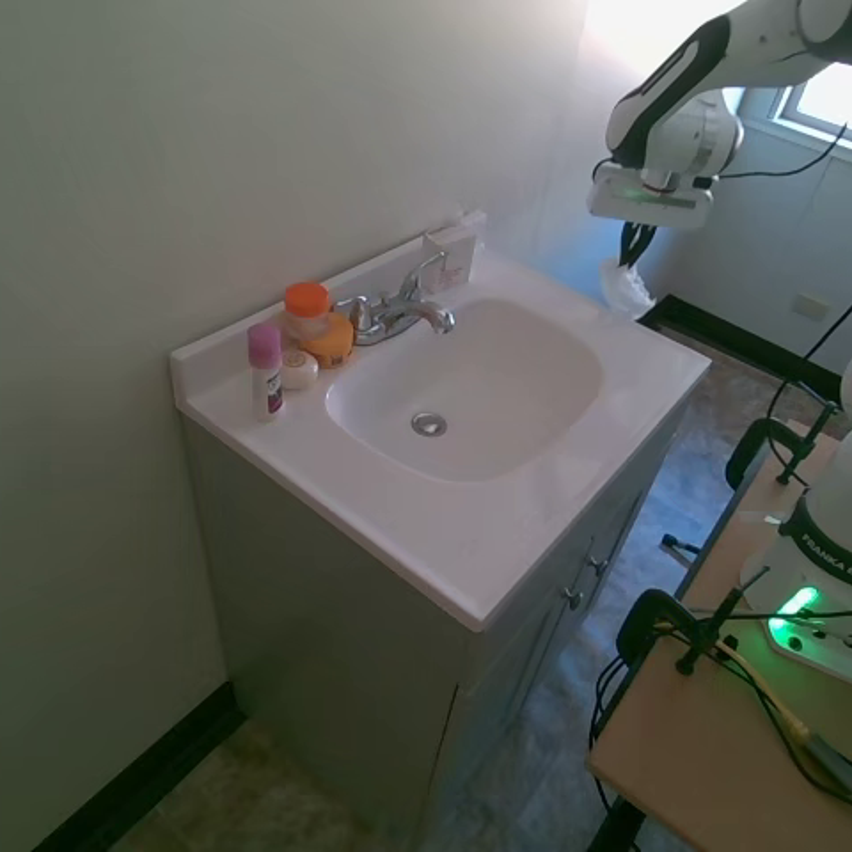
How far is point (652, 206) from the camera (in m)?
1.127
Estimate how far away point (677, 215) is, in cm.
113.8
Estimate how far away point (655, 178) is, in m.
1.069
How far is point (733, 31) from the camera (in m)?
0.758
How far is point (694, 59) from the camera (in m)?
0.794
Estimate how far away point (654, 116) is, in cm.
87.7
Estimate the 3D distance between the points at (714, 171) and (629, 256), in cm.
24.6
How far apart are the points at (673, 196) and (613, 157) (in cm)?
20.0
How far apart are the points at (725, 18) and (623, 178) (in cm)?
33.4
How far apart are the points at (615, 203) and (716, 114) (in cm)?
21.9
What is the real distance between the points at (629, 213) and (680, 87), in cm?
31.8
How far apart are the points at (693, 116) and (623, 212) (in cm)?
22.0
